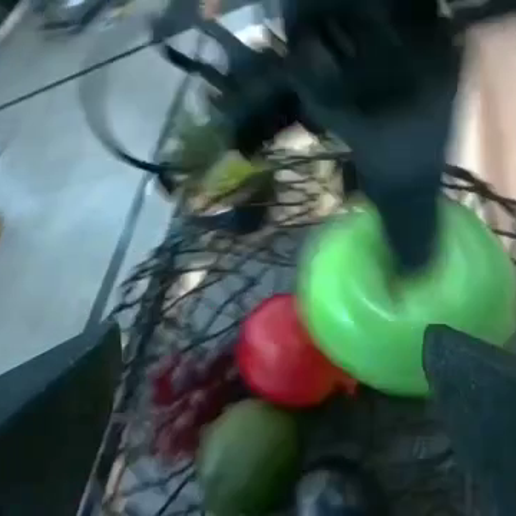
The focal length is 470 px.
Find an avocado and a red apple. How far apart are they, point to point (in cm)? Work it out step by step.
Avocado: pixel (245, 452), depth: about 30.2 cm
Red apple: pixel (284, 353), depth: about 31.0 cm
Offset in the image plane: about 6.8 cm
Depth offset = 31.0 - 30.2 = 0.8 cm
Straight-line distance = sqrt(offset in the image plane^2 + depth offset^2) = sqrt(6.8^2 + 0.8^2) = 6.8 cm
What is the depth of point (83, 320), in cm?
193.4
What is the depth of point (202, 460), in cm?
31.1
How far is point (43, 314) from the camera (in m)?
2.080
